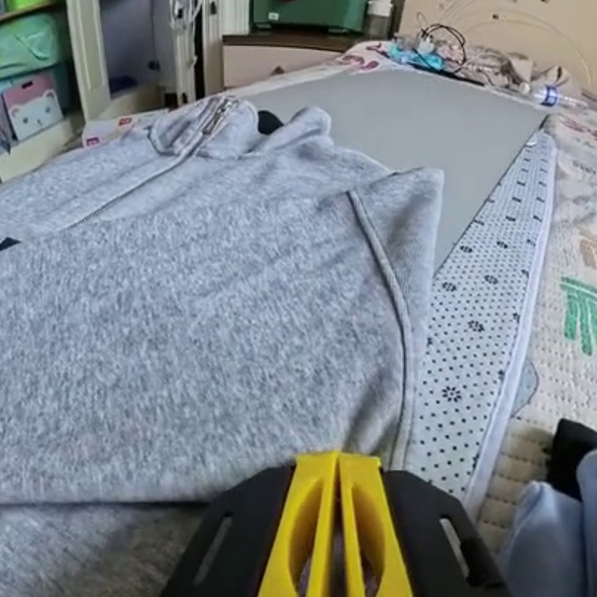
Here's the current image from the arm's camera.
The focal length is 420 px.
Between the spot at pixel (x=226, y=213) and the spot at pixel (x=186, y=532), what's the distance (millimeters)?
245 millimeters

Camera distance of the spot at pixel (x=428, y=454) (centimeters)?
18 centimeters

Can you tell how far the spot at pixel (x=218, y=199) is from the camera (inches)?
14 inches

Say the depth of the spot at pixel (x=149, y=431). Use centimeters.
17 centimeters

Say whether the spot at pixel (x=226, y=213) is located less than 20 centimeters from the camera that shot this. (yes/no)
No

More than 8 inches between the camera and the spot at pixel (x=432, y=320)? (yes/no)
Yes

